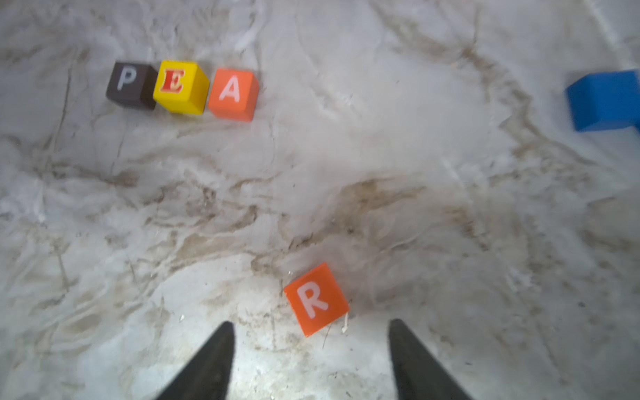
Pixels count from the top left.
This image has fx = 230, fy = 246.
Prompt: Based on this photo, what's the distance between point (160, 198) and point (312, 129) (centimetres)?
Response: 13 centimetres

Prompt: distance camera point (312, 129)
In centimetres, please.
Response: 17 centimetres

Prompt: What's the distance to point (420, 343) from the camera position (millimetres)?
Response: 81 millimetres

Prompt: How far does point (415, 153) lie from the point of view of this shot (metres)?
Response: 0.17 metres

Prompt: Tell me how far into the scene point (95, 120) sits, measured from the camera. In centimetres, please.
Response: 19 centimetres

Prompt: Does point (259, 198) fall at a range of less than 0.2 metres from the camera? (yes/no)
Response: yes

